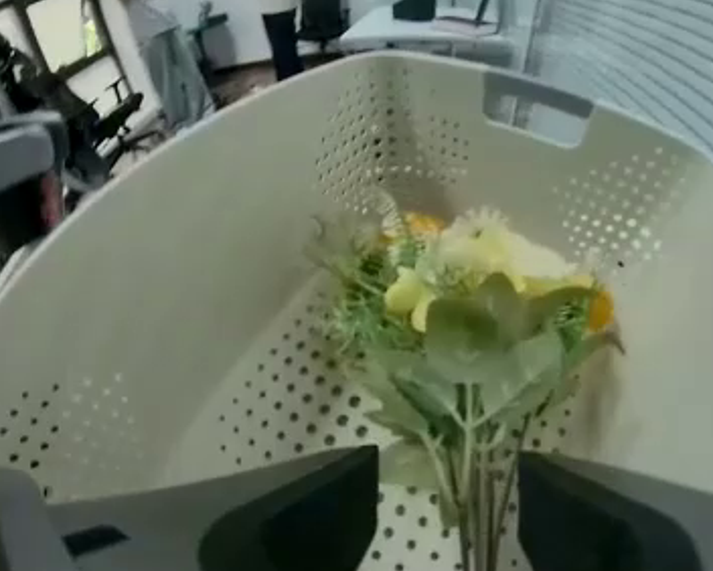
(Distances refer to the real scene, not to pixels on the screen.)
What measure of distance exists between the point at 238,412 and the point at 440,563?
0.15m

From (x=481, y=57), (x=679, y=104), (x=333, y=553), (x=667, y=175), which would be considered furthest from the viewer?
(x=481, y=57)

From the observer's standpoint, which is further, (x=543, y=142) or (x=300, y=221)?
(x=300, y=221)

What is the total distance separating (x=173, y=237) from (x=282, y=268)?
3.18 inches

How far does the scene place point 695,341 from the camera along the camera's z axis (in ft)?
0.24

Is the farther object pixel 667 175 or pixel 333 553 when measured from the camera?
pixel 667 175

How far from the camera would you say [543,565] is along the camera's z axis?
5.8cm

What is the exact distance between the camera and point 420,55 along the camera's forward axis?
18.8cm

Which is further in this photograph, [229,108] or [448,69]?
[448,69]

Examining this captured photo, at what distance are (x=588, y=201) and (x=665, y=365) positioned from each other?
12.5 cm

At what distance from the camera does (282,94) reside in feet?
0.57

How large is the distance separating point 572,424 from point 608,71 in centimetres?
59.2

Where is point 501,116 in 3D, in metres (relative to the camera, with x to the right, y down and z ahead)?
(0.538, -0.700, 1.051)

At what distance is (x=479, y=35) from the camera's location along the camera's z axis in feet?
3.22

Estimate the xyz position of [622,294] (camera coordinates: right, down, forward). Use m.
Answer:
(0.181, 0.004, 0.157)

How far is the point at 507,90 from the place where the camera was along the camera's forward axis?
16.0 centimetres

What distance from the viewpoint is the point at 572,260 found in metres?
0.20

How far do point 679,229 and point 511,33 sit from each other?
1.23m

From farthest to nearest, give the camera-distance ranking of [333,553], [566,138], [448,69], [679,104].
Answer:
[566,138], [679,104], [448,69], [333,553]

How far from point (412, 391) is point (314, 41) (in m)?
3.46

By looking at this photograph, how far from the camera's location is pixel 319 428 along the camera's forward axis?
0.18m

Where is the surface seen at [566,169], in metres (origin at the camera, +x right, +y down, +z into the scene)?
(0.133, -0.082, 0.164)

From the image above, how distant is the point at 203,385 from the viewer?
7.81 inches
